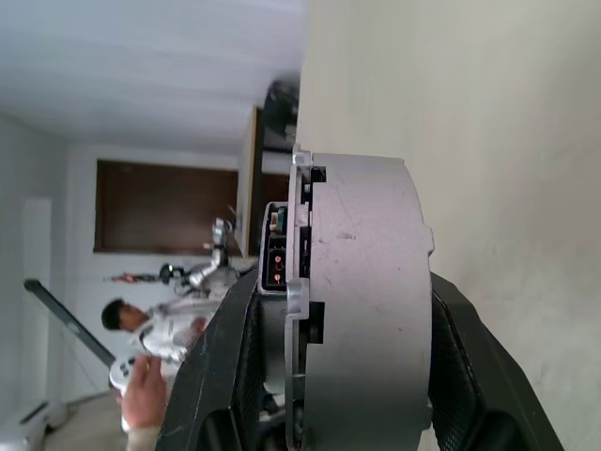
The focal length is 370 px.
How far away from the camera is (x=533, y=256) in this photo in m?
0.165

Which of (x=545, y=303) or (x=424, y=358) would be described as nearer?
(x=424, y=358)

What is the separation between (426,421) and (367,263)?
3.1cm

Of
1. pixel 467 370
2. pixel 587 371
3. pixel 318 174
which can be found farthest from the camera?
pixel 587 371

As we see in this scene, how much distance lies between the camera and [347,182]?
0.084 metres

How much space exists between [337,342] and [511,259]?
0.147m

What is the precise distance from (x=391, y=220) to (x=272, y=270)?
2.8 centimetres

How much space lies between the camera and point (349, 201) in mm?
80

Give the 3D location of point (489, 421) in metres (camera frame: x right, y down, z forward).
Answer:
(0.032, 0.032, 0.060)

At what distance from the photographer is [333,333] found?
68mm

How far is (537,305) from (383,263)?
0.130 meters

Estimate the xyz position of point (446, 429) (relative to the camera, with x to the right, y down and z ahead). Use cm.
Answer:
(2.8, 3.8, 6.8)

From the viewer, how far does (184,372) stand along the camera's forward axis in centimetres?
6.7

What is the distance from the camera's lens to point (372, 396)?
0.068 meters

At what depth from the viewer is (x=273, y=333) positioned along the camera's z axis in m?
0.079

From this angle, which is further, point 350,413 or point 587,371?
point 587,371

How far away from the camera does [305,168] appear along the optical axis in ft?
0.293

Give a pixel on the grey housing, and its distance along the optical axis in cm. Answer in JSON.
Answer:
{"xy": [362, 301], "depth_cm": 6.9}
